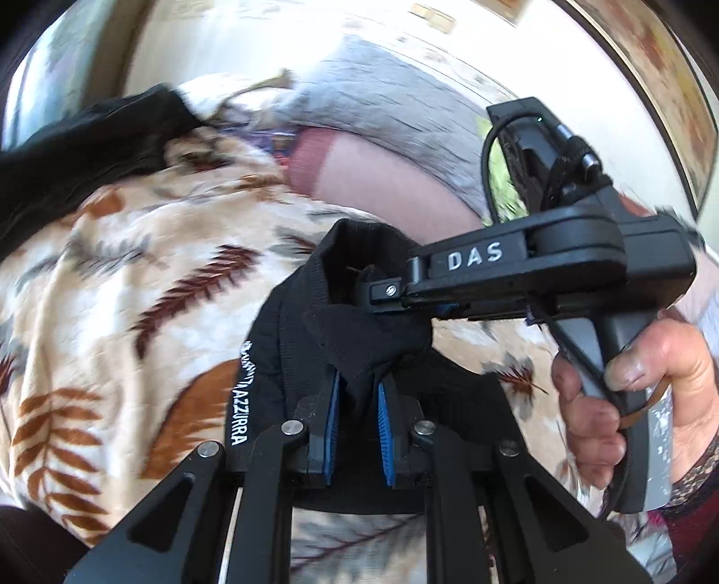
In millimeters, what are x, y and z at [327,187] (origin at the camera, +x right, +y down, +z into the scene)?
(-75, -280, 638)

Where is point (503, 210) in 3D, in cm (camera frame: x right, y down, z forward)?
(36.8, -22.8, 60.3)

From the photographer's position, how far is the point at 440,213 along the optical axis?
2.222 ft

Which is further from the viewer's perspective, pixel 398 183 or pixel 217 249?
pixel 398 183

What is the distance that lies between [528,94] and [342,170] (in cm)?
79.8

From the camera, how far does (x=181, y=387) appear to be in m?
0.181

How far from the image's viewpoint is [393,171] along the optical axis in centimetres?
63.7

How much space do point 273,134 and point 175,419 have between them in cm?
65.4

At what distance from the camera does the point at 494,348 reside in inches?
17.24

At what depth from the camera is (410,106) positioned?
0.559m

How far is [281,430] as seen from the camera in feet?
0.239

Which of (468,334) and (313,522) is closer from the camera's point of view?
(313,522)

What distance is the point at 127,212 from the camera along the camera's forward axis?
0.921 feet

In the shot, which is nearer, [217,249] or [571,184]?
[571,184]

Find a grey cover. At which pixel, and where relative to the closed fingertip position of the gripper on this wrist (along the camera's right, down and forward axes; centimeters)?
[382, 95], offset (6.0, -54.0, 41.0)

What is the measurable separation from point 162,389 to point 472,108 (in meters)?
0.956

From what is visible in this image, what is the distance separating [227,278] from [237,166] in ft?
1.221

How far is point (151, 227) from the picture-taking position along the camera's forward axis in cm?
25.8
